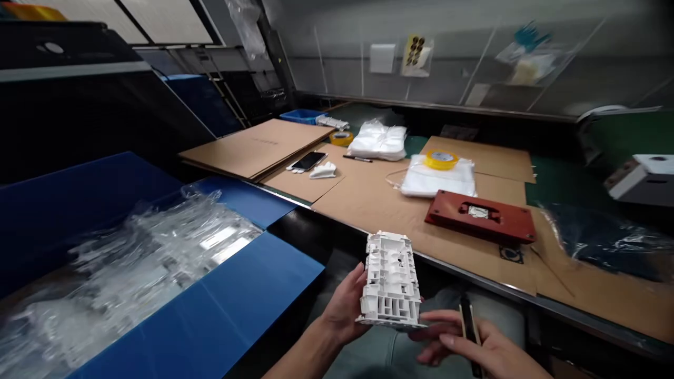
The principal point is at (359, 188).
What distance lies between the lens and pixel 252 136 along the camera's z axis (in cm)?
86.0

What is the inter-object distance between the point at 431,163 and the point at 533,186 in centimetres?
33.3

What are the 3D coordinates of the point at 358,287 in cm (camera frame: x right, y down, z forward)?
(-0.1, 21.3, 27.5)

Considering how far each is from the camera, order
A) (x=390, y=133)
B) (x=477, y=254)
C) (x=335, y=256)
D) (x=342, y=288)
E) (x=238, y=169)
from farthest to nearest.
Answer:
(x=335, y=256) > (x=390, y=133) > (x=238, y=169) > (x=477, y=254) > (x=342, y=288)

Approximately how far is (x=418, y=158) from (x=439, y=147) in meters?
0.166

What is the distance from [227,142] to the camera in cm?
80.3

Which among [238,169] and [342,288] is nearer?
[342,288]

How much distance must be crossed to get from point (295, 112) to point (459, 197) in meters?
1.122

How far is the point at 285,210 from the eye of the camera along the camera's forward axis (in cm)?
55.1

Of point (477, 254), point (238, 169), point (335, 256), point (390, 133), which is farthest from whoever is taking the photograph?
point (335, 256)

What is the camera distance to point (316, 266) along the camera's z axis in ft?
1.234

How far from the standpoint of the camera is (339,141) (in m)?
0.787

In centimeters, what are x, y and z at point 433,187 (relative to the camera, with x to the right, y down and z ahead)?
(23.9, -0.6, 54.0)

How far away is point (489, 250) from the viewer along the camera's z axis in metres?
0.386

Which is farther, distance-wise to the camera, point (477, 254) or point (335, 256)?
point (335, 256)

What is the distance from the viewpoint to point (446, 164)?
624 millimetres

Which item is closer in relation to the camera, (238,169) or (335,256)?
(238,169)

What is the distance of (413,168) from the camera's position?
623 millimetres

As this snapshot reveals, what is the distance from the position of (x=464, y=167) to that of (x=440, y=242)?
0.401 m

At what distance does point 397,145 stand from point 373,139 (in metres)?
0.103

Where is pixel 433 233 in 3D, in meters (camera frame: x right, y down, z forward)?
(0.189, 0.148, 0.424)

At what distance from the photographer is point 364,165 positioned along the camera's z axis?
2.163 feet

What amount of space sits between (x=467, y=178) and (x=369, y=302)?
0.555m
